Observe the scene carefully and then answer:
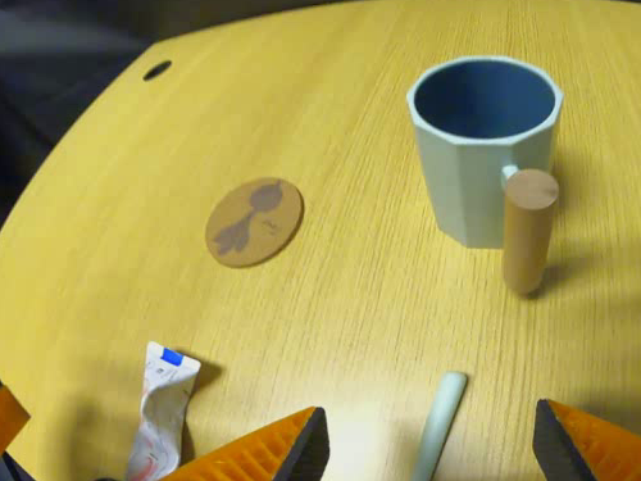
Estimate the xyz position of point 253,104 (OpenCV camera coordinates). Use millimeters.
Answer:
(-77, -158, 407)

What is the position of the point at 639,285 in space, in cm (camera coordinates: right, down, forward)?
(17.2, 3.0, 17.5)

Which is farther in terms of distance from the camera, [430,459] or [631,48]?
[631,48]

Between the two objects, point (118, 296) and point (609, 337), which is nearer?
point (609, 337)

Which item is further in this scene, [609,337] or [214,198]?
[214,198]

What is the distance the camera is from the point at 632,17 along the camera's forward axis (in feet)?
1.051

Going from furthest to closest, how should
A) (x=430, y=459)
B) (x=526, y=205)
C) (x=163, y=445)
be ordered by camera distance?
1. (x=163, y=445)
2. (x=430, y=459)
3. (x=526, y=205)

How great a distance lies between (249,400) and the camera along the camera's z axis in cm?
22.7

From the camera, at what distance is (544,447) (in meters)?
0.113

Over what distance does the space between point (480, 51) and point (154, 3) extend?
0.566 m

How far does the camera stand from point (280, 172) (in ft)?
1.075

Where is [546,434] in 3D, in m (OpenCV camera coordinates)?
(0.075, 0.079, 0.114)

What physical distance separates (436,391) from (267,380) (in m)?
0.099

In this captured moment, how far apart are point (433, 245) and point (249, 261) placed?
12.6cm

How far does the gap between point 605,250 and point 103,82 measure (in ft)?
2.983

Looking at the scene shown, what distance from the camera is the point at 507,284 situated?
192 mm

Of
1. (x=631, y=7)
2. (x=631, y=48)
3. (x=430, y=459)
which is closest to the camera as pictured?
(x=430, y=459)

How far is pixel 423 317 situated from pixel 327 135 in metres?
0.197

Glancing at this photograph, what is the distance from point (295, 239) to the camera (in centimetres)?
28.3

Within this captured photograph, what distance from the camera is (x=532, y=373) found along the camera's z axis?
17.7cm

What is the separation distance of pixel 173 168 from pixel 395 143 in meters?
0.219

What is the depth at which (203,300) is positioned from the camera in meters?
0.281

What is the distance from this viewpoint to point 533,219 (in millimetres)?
135
